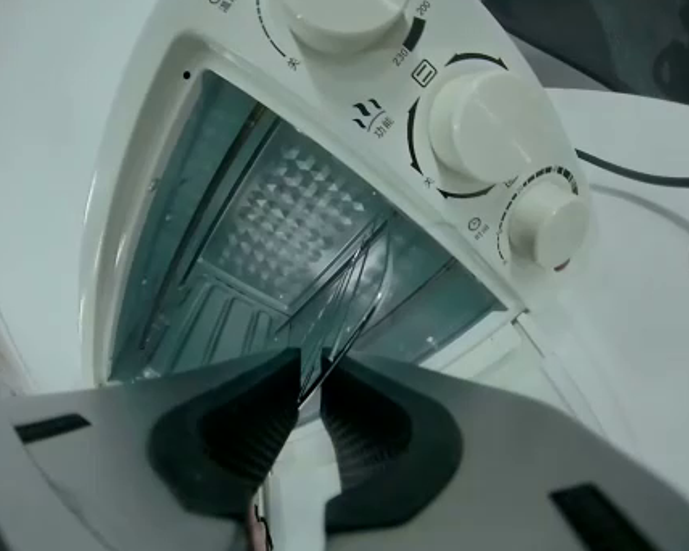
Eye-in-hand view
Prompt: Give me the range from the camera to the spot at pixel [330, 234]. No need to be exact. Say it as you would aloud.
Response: fifteen inches

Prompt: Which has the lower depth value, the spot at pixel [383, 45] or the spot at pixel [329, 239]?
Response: the spot at pixel [383, 45]

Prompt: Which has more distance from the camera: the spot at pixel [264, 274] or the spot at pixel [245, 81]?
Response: the spot at pixel [264, 274]

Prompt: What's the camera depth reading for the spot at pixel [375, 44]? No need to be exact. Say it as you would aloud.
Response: two inches

